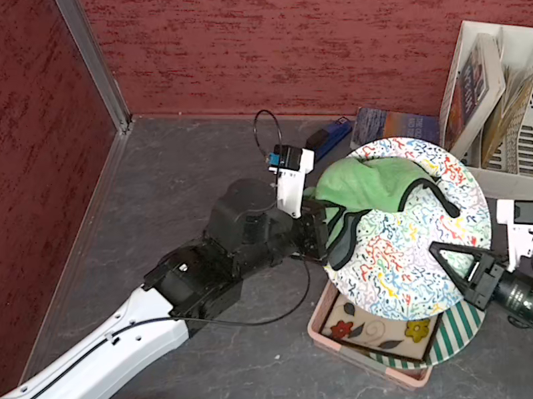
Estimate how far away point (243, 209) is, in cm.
51.4
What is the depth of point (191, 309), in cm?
49.0
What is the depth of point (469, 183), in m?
0.646
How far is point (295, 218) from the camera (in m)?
0.621
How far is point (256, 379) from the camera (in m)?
0.837
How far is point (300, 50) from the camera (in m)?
1.112
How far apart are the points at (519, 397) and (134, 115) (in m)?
1.077
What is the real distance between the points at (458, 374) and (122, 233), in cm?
72.5
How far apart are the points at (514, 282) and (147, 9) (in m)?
0.890
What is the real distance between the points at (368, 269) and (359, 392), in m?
0.268
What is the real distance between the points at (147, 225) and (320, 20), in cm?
57.9
